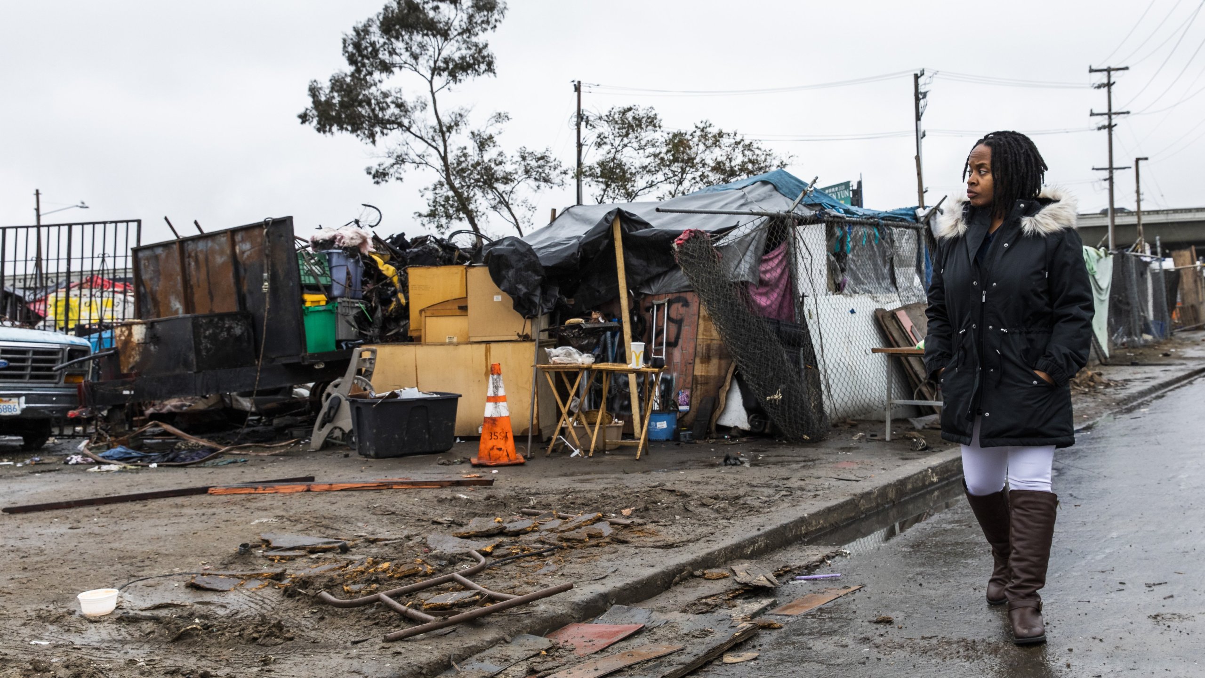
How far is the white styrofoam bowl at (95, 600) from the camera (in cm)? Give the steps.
Endpoints: (78, 598), (119, 591)
Physical size ≈ 17.7 cm
Apparent size = √((119 - 78)² + (598 - 591)²) = 42 px
Focal length ≈ 960 px
Distance from the camera = focal length × physical size / apparent size = 960 × 17.7 / 42 = 404.6 cm
